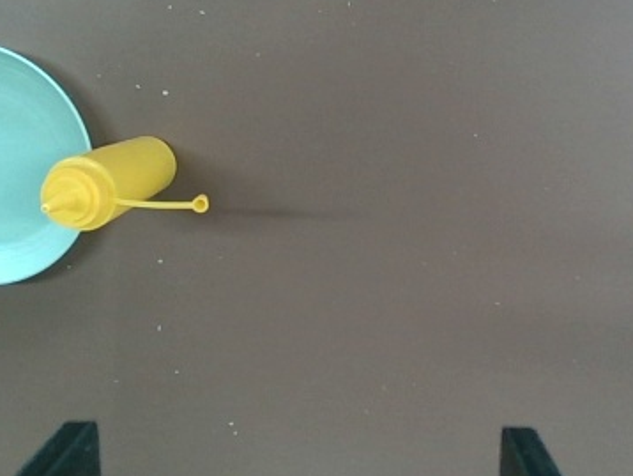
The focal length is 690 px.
Checking: how far is pixel (x=389, y=414) from pixel (x=186, y=358)? [m] 0.186m.
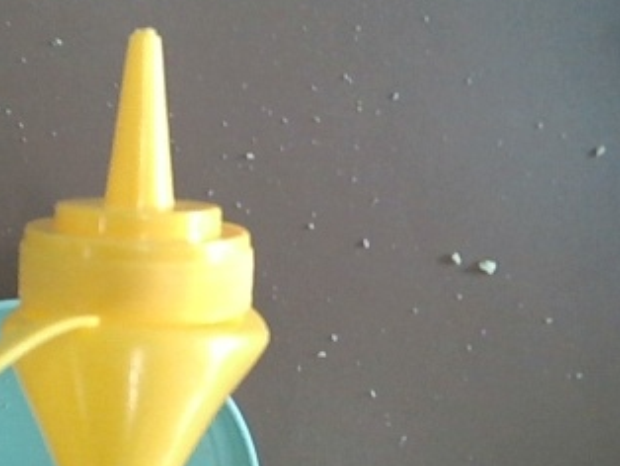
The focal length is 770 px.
Checking: how far is pixel (x=506, y=22) from pixel (x=275, y=429)? [m] 0.216m.
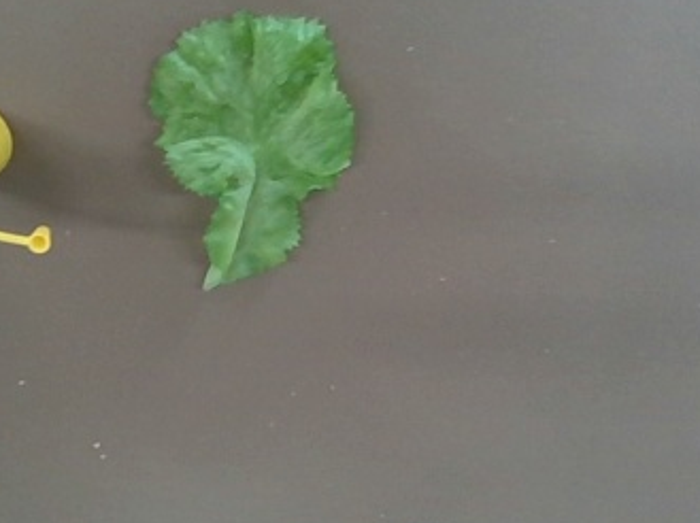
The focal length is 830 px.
Checking: how far is pixel (x=418, y=502) from pixel (x=313, y=462)? [m] 0.080m.
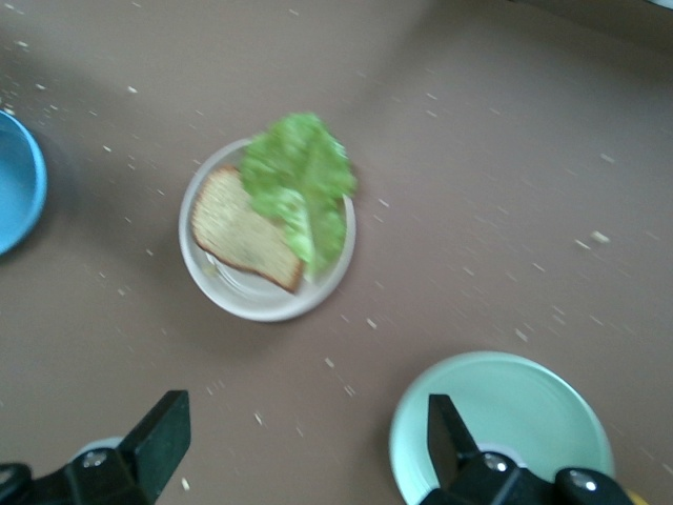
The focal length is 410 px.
Checking: how far is pixel (x=537, y=121) from pixel (x=289, y=300)? [m] 0.320m.
